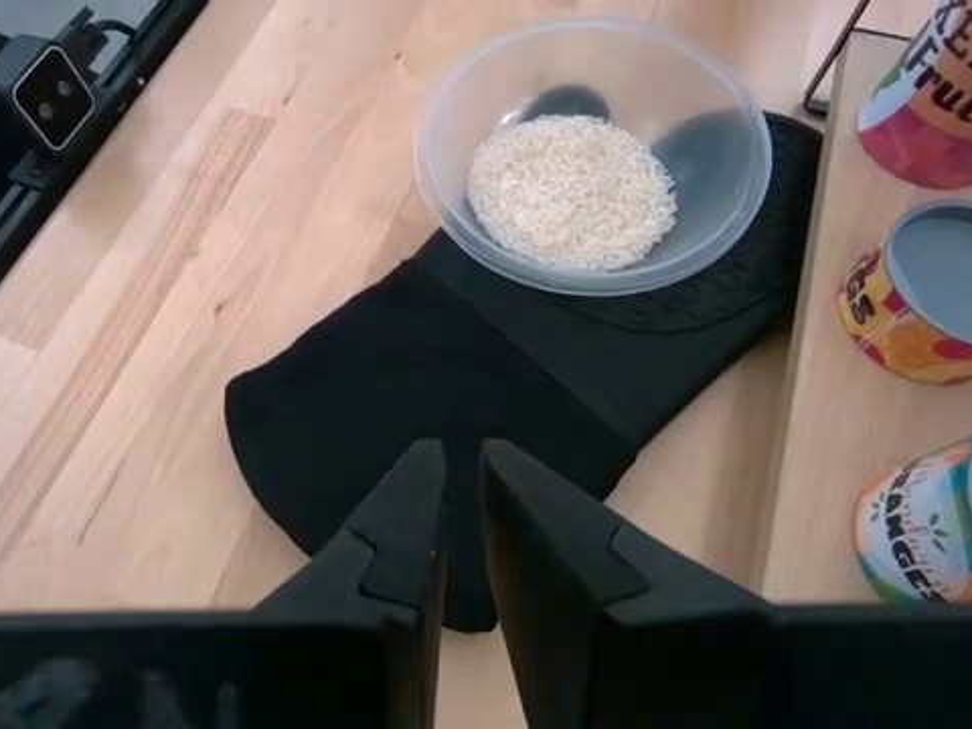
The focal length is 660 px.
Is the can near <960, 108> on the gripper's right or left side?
right
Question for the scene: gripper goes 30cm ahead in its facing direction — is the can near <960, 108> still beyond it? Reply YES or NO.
NO
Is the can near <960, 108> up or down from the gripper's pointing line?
up
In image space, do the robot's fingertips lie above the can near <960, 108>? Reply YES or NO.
NO
